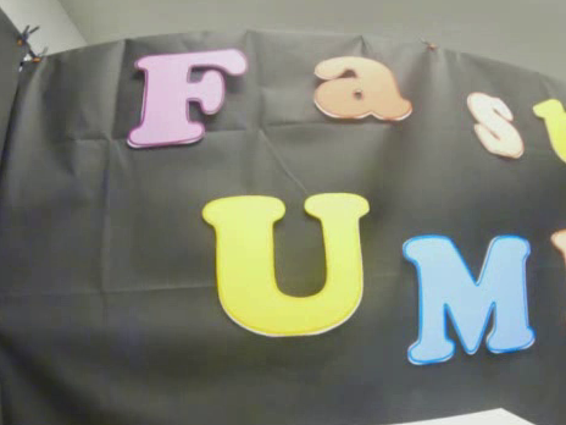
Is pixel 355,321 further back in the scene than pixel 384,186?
no
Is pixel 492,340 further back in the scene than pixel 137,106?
no
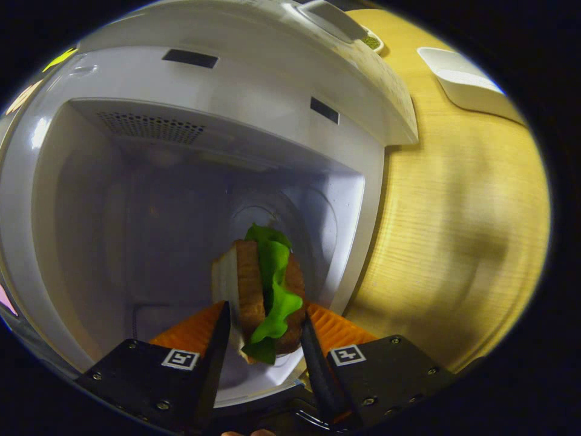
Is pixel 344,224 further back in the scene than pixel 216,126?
yes
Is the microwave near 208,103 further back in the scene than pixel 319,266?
no
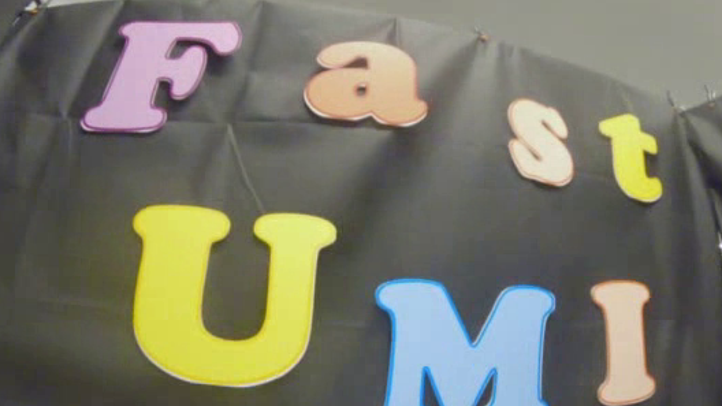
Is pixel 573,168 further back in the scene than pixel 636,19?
no
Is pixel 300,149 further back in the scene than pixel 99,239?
yes
